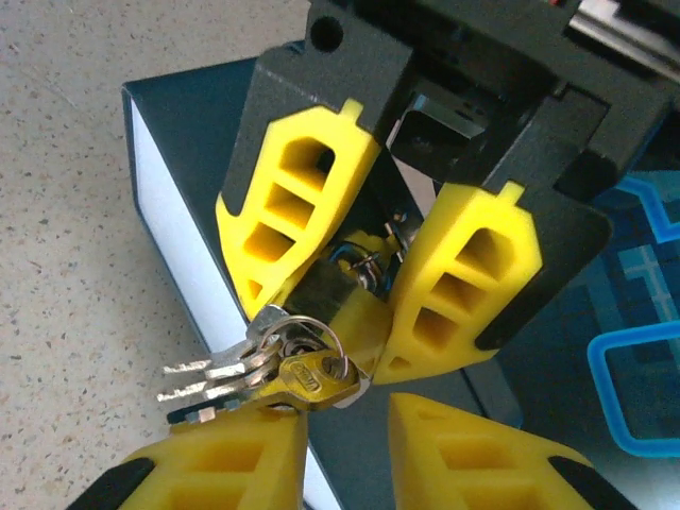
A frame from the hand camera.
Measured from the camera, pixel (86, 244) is 9.4 inches away.
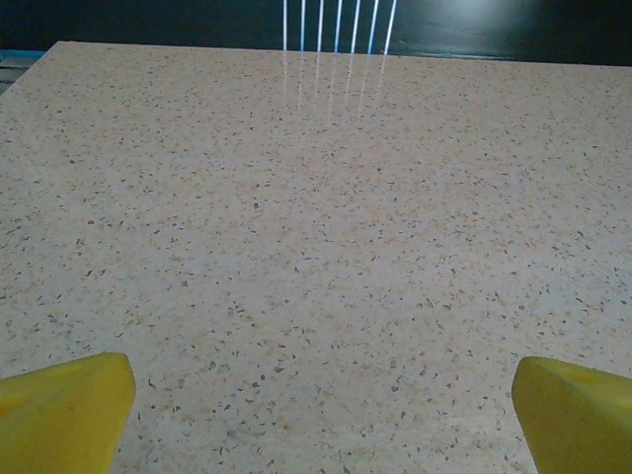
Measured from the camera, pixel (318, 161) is 11.1 inches away.
